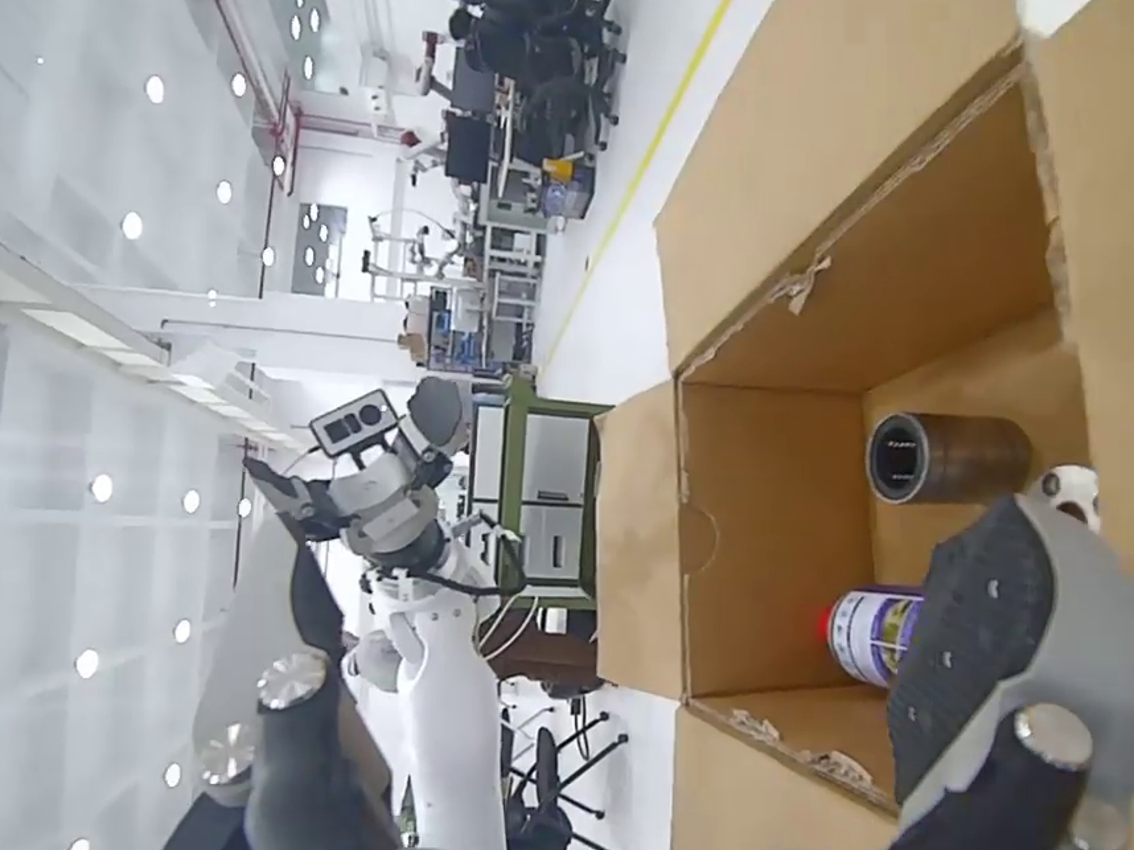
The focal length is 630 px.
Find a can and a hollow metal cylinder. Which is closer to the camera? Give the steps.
Can: at (869, 627), depth ≈ 37.9 cm
Hollow metal cylinder: at (921, 458), depth ≈ 33.0 cm
Depths: 33.0 < 37.9
Answer: hollow metal cylinder
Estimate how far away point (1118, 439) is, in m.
0.143
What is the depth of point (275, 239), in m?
6.074
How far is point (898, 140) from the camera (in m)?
0.211
